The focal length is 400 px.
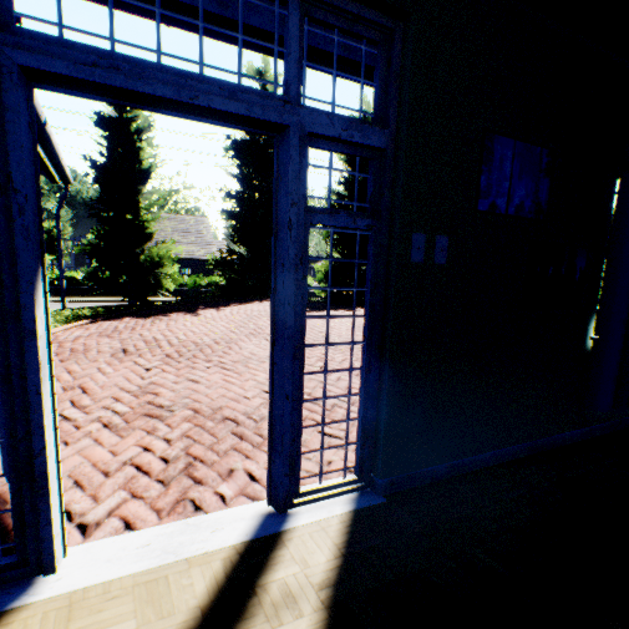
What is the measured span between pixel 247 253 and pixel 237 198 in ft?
8.90

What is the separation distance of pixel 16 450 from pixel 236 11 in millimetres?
3145

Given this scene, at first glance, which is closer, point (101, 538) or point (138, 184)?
point (101, 538)

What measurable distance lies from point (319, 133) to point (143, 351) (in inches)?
218

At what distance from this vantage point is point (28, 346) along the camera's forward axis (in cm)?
172

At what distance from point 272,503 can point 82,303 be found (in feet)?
97.1

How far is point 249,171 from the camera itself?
1872 cm

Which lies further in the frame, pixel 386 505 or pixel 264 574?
pixel 386 505

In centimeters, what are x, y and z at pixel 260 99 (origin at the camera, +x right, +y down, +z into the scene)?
(-26, -107, 207)

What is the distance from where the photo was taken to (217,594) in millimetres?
1763

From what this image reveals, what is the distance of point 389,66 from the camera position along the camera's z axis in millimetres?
2417

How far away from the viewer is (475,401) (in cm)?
293

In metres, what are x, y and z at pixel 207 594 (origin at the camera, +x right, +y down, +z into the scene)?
(-0.49, 1.29, 1.76)

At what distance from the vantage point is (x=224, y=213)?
64.4 ft

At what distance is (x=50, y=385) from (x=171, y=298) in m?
33.0

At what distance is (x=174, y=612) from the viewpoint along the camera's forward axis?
1665 mm

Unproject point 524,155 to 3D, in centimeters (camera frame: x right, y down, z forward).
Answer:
(148, -111, 283)

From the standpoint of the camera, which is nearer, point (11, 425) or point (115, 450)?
point (11, 425)

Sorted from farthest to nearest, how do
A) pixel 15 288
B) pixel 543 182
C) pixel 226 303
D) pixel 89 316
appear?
pixel 226 303, pixel 89 316, pixel 543 182, pixel 15 288

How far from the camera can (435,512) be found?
244 centimetres

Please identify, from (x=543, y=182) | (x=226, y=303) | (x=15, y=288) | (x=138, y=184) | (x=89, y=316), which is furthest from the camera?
(x=138, y=184)

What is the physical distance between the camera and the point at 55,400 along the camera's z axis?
1.88 meters

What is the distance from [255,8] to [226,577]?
12.2ft
